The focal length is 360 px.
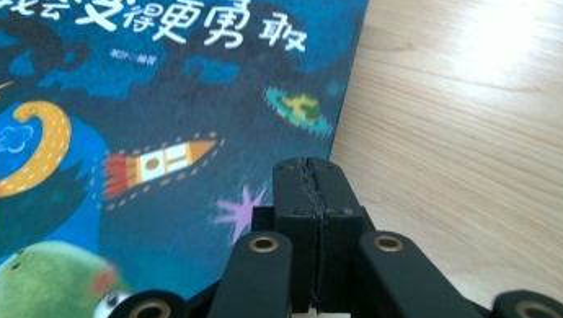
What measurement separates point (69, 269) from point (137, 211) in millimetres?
23

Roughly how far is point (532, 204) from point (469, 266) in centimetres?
4.1

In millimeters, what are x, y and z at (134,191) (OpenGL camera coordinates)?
(-45, -10, -109)

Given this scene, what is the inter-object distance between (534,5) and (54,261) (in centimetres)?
26.4

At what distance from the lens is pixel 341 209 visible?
7.4cm

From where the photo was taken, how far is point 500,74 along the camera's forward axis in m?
0.183

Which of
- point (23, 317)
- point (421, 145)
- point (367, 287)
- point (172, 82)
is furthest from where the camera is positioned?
point (421, 145)

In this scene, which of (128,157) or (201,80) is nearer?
(128,157)

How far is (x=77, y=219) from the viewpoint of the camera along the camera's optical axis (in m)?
0.102

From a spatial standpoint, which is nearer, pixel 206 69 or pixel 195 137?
pixel 195 137

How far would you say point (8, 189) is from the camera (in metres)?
0.111

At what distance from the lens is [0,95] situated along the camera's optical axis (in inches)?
5.60

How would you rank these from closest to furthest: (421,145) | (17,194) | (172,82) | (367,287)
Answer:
(367,287) → (17,194) → (172,82) → (421,145)

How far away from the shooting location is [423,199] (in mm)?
151

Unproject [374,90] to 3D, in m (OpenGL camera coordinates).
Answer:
(0.047, 0.035, -0.181)

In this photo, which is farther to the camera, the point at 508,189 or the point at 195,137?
the point at 508,189

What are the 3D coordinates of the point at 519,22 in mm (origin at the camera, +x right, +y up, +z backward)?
(134, 77, -202)

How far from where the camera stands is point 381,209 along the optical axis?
14.9cm

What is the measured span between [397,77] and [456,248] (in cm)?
9.0

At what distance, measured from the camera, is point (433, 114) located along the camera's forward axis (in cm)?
17.2

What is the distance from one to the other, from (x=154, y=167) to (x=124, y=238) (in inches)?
1.03

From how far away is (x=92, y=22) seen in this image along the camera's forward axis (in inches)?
6.64
